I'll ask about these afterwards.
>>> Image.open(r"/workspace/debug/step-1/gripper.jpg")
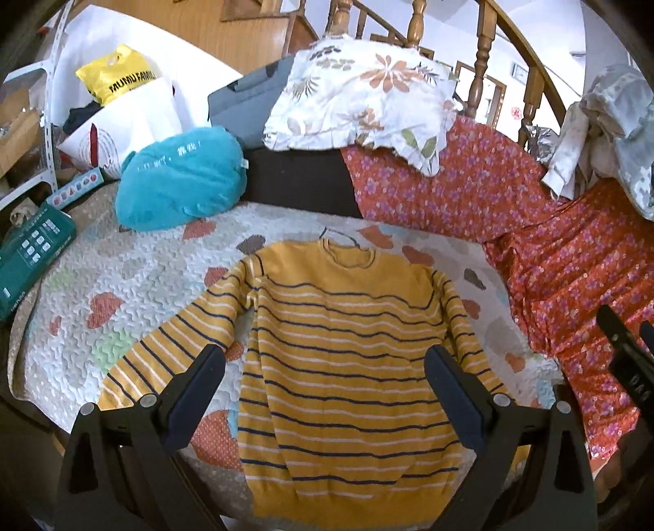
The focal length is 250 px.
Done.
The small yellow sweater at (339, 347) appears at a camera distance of 38.2 centimetres.
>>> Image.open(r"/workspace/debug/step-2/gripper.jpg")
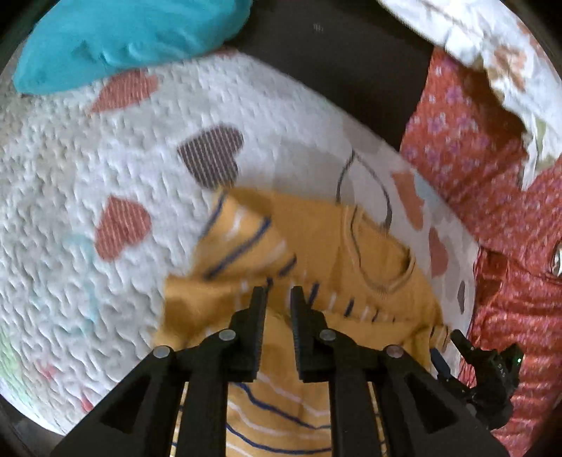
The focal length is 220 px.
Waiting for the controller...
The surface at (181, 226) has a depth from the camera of 18.4 centimetres.
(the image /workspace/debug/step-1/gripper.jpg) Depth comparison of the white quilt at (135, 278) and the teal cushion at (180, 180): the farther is the teal cushion.
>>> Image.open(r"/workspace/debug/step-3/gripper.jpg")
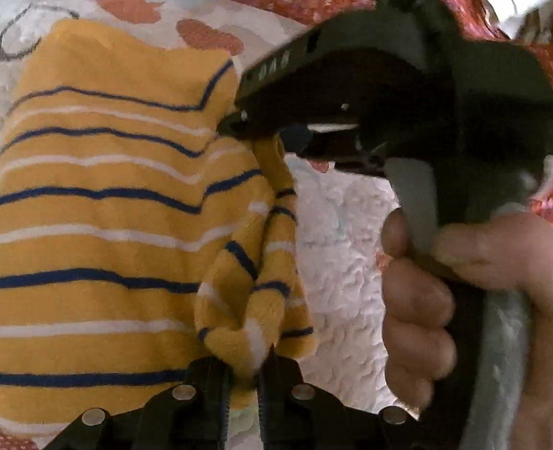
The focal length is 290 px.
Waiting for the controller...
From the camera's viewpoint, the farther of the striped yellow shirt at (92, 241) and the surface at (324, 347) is the surface at (324, 347).
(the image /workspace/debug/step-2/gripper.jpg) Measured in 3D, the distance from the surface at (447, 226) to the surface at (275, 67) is 46.7 centimetres.
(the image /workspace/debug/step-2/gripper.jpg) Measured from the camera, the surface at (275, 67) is 28.4 centimetres away.
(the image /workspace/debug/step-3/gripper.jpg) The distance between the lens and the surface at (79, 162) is 12.9 centimetres.
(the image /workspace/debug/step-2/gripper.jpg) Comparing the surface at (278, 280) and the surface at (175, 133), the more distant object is the surface at (175, 133).
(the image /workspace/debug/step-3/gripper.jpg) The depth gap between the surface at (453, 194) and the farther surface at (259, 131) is 8.1 centimetres.
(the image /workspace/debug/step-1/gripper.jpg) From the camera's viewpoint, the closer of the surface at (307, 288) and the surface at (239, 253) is the surface at (307, 288).
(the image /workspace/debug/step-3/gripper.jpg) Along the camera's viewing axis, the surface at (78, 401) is 8.6 centimetres out.
